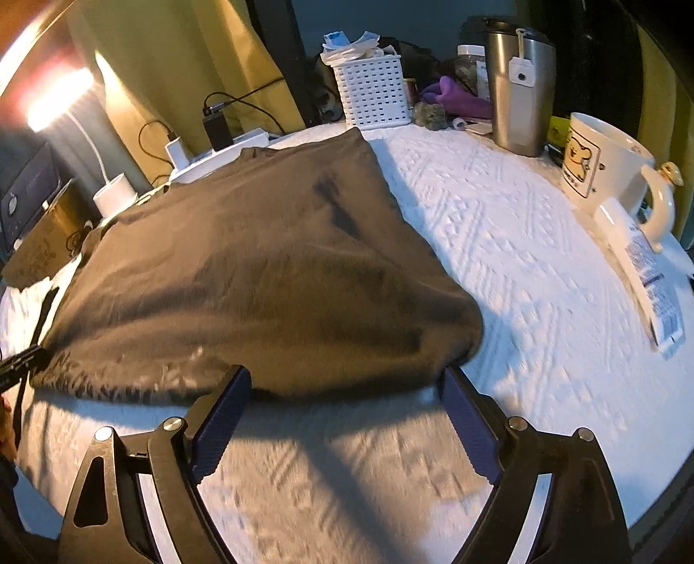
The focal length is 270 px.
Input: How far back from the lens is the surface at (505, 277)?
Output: approx. 140 mm
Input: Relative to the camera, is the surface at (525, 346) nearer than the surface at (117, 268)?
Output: yep
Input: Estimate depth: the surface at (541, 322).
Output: approx. 118 mm
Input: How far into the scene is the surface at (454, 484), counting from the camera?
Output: approx. 84 mm
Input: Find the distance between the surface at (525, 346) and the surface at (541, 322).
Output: approx. 20 mm
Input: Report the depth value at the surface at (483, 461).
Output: approx. 63 mm
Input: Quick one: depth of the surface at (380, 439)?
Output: approx. 104 mm
